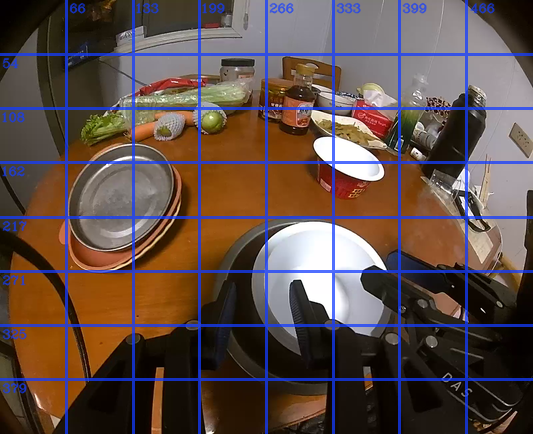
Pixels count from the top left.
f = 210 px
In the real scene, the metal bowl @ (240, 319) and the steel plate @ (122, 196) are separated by 0.20 meters, point to point.
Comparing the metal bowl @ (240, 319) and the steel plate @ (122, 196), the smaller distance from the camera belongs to the metal bowl.
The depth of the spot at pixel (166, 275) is 0.18 meters.
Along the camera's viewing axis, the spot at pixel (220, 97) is 0.36 meters out.
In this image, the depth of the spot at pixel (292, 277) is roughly 0.15 meters.
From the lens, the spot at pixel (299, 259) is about 0.16 meters away.
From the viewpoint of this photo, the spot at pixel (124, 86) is 0.80 meters away.
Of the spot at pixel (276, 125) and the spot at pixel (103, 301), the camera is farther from the spot at pixel (276, 125).
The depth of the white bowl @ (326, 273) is 0.16 meters.
